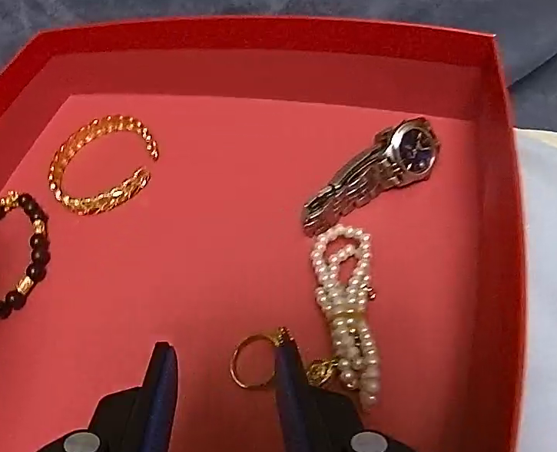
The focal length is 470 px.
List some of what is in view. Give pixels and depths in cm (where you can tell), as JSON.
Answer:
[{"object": "gold bangle", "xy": [104, 167]}, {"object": "silver watch", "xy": [377, 175], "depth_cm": 18.9}, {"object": "dark bead bracelet", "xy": [1, 259]}, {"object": "red tray", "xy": [270, 29], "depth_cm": 20.3}, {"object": "gold ring", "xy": [237, 352]}]

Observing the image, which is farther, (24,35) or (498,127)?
(24,35)

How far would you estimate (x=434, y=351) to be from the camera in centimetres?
15.2

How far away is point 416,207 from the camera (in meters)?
0.188

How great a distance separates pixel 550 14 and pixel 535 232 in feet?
1.635

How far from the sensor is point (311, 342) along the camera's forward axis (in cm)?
16.0

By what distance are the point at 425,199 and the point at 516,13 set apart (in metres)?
0.491

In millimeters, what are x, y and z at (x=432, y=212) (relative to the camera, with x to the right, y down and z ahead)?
(63, -6, 185)

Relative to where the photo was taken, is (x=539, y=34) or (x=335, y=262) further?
(x=539, y=34)

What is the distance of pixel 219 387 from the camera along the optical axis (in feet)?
0.506

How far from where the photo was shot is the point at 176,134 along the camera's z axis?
23.0 cm

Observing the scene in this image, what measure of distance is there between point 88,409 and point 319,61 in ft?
0.582

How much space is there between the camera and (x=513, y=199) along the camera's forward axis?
5.09 inches

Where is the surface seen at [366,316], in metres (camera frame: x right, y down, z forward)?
(0.031, 0.031, 0.162)

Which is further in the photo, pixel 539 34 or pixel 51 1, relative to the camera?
pixel 51 1

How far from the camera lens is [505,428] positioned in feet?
0.308

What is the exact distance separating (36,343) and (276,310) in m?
0.098

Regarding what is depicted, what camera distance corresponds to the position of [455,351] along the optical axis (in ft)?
0.493
